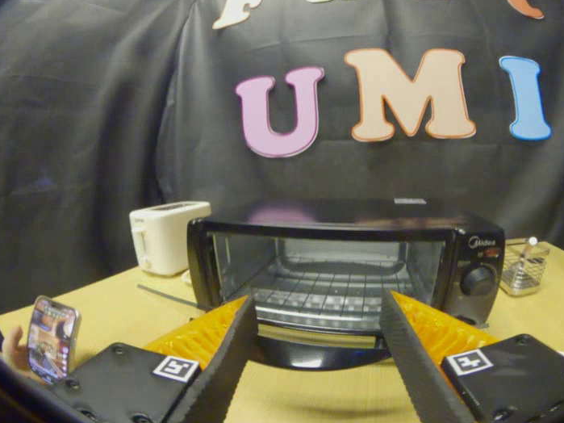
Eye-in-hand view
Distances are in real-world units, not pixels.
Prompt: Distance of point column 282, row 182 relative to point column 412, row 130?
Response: roughly 40.6 centimetres

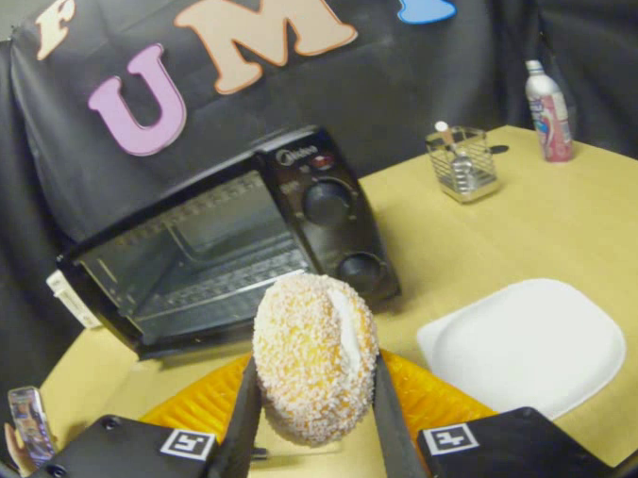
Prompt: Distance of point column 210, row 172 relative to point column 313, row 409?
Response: roughly 20.1 centimetres

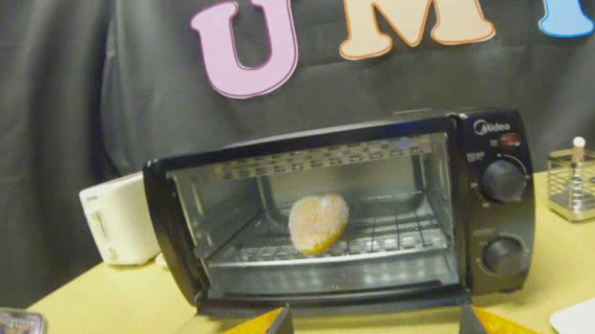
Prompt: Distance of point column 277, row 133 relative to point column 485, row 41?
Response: roughly 52.1 centimetres

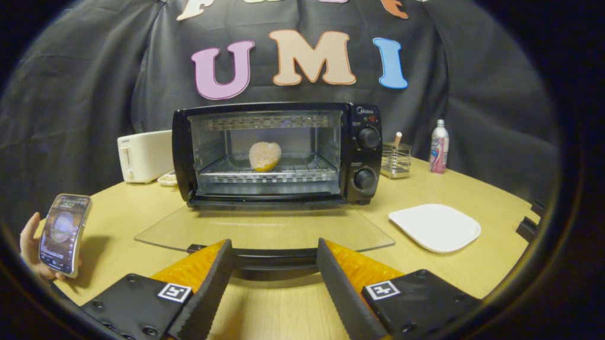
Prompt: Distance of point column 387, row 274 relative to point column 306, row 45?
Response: roughly 85.2 centimetres

